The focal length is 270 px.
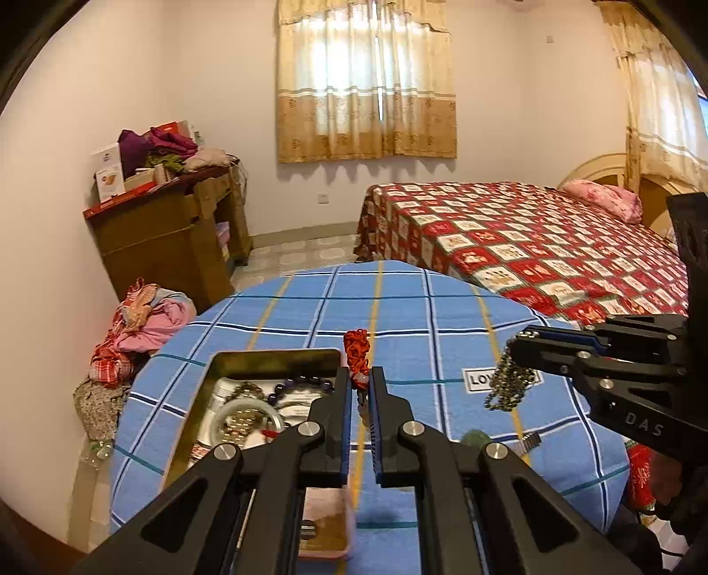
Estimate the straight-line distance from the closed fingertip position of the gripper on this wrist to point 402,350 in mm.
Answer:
202

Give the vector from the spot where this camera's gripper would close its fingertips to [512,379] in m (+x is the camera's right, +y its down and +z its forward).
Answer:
(0.100, 0.013, 0.020)

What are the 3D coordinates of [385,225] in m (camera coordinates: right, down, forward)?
(0.121, -0.342, 1.136)

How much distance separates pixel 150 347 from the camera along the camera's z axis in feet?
2.833

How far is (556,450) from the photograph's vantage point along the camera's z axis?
179 mm

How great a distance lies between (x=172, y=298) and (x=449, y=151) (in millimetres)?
2294

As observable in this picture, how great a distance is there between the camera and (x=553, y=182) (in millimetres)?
1913

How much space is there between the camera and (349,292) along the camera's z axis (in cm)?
42.8

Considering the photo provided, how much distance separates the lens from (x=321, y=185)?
2.076 m

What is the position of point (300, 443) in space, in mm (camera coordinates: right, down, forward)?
(-17, 40, 71)

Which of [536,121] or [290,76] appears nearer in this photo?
[290,76]

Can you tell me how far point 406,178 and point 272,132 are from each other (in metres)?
1.188

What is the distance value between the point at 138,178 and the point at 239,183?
1.014 m

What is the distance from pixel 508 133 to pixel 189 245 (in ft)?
8.945

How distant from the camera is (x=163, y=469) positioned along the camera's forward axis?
17.8 centimetres

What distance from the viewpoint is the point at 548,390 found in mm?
237

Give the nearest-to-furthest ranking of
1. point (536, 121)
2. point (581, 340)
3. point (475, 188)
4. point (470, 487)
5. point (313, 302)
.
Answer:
1. point (470, 487)
2. point (581, 340)
3. point (313, 302)
4. point (475, 188)
5. point (536, 121)

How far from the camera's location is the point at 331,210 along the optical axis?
2.215m

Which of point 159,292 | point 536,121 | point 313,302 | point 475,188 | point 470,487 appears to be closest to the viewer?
point 470,487

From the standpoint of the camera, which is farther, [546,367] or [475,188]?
[475,188]

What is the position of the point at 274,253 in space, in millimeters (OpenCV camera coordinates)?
(-675, -419, 2113)

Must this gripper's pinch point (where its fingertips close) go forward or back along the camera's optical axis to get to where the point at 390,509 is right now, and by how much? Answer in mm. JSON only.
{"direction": "forward", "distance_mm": 42}

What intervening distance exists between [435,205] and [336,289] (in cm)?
67.1

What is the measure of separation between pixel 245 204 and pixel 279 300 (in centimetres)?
196.7

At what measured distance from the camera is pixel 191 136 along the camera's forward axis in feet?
4.525

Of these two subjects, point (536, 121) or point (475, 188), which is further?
point (536, 121)

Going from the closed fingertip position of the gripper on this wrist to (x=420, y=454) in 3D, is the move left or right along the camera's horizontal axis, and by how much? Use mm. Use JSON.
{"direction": "right", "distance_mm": 18}
